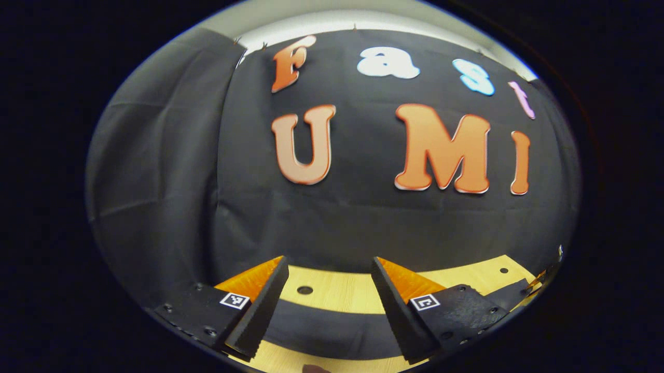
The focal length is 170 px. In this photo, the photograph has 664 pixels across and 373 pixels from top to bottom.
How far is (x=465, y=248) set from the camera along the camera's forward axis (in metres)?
0.492

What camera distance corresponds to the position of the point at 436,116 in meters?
0.470

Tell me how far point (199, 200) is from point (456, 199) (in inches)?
43.07

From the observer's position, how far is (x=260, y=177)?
0.708 m

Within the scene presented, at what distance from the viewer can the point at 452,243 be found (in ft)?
1.715

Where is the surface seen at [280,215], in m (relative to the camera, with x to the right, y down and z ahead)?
(-0.227, 0.131, 0.716)

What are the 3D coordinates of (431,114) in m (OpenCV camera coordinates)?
(0.370, -0.317, 0.473)

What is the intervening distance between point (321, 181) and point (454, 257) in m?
0.693

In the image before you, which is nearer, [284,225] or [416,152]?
[416,152]

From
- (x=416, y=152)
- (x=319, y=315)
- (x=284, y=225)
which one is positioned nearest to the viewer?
(x=319, y=315)

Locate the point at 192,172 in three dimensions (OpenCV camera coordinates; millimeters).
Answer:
(-630, -90, 556)

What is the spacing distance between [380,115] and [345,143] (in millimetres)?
179

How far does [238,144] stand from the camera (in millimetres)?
684

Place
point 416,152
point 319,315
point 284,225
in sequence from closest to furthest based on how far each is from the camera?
1. point 319,315
2. point 416,152
3. point 284,225

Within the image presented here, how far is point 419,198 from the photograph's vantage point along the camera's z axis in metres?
0.536

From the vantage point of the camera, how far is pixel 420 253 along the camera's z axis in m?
0.556

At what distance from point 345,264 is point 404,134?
64.1 cm

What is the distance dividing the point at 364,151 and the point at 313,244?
0.480 m

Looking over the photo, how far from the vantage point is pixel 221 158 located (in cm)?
69.4

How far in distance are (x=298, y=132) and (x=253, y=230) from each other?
570 mm

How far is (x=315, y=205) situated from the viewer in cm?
65.9
